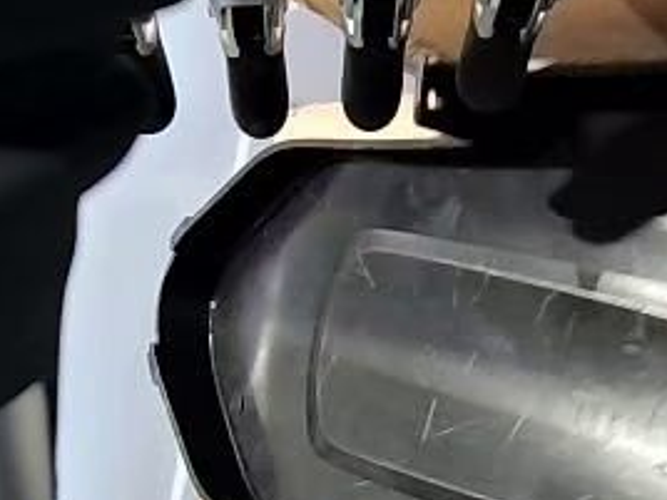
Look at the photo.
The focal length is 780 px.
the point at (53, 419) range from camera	65 mm.
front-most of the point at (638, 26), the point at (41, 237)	The point at (41, 237).
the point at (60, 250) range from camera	61 mm.
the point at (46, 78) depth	51 mm.
